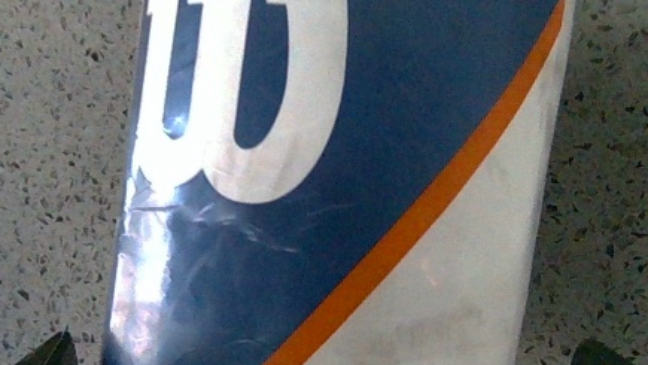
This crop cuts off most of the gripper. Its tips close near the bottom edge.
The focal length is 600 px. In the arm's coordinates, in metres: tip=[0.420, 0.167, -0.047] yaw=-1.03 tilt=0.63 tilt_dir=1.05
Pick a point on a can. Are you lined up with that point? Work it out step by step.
Can: pixel (340, 215)
Spot straight below the gripper: (311, 353)
Error right in the picture: about 0.010 m
Error up in the picture: about 0.023 m
Picture right, in the arm's axes = (cos(yaw), sin(yaw)) = (cos(-1.03), sin(-1.03)) = (0.515, -0.857)
Picture up, in the arm's axes = (-sin(yaw), cos(yaw)) = (0.857, 0.515)
Move = error right * picture right + error up * picture up = 0.010 * (0.515, -0.857) + 0.023 * (0.857, 0.515) = (0.025, 0.003) m
Goal = tip + move = (0.420, 0.167) + (0.025, 0.003) = (0.445, 0.170) m
Length of the move = sqrt(0.025^2 + 0.003^2) = 0.025 m
Lined up (within 0.02 m)? 0.025 >= 0.02, so no
